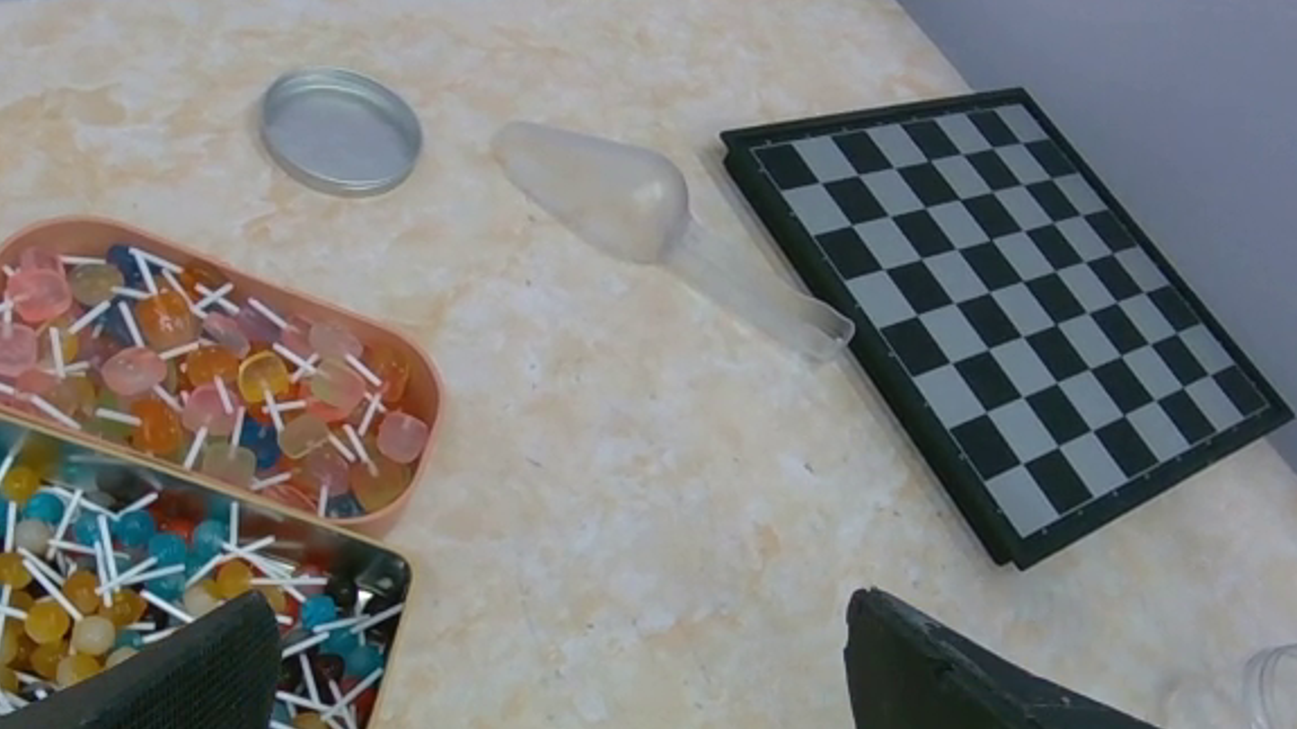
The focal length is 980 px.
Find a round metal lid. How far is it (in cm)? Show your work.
Position in the image: (343, 138)
Opposite edges: (262, 132), (420, 132)
Size in the image = 420 − 262 = 158 px
True size ≈ 8.5 cm
Distance from the camera = focal length × true size ÷ size in the image = 980 × 8.5 ÷ 158 = 52.7 cm
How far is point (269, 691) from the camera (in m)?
0.144
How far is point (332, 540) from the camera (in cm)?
37.6
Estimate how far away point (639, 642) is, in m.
0.447
